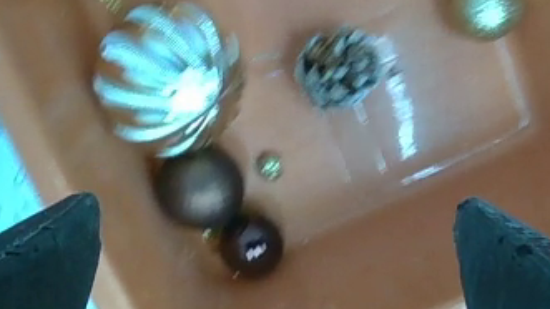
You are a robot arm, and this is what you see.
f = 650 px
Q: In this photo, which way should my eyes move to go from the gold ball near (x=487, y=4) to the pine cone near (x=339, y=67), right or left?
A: left
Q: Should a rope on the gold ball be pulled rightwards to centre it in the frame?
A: no
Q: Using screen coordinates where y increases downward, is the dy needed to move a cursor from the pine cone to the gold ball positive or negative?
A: negative
